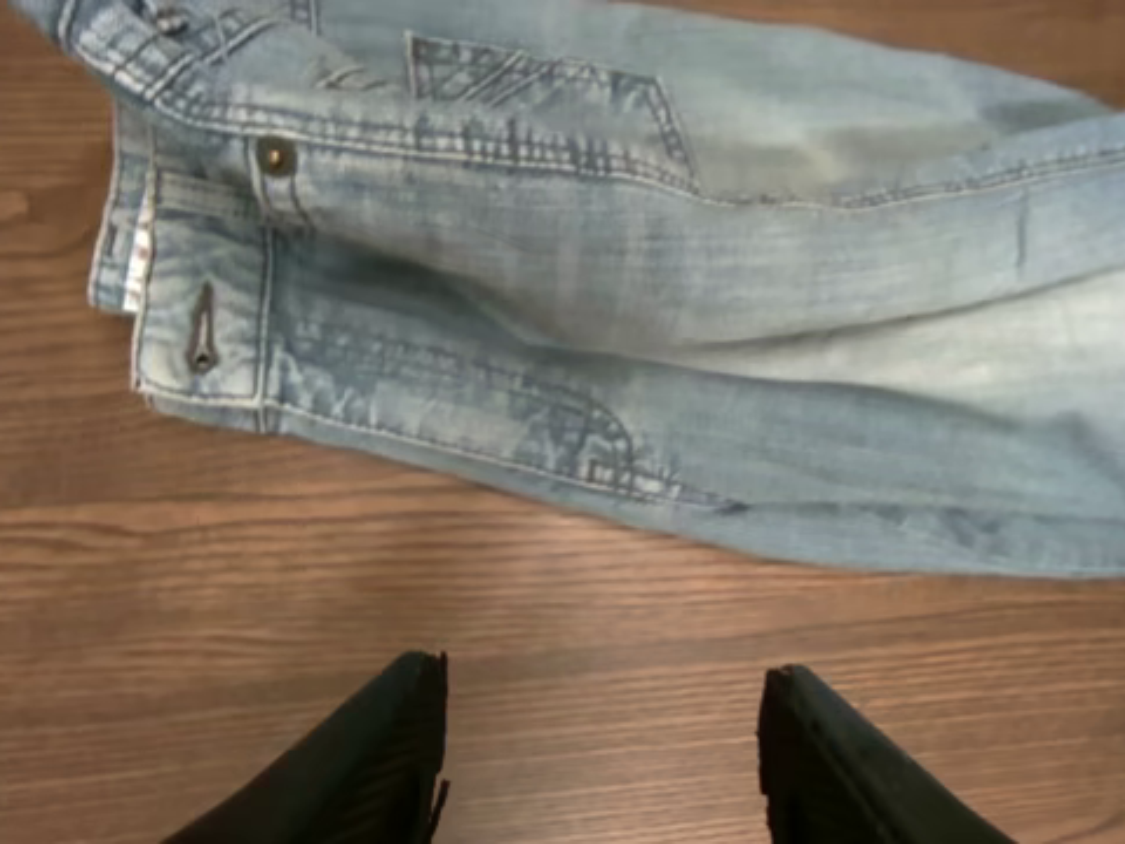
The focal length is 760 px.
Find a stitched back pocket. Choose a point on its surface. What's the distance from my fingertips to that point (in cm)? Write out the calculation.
Where the fingertips would meet: pixel (602, 693), depth ≈ 9.5 cm
Stitched back pocket: pixel (603, 104), depth ≈ 32.7 cm
Ahead = object depth − fingertip depth = 32.7 − 9.5 = 23.2 cm
Right of the fingertips ≈ -0.2 cm
Down from the fingertips ≈ -17.1 cm
Distance = √(ahead² + right² + down²) = √(23.2² + (-0.2)² + (-17.1)²) = 28.8 cm
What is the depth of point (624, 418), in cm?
28.2
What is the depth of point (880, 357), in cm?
29.6
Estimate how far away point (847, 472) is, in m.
0.292
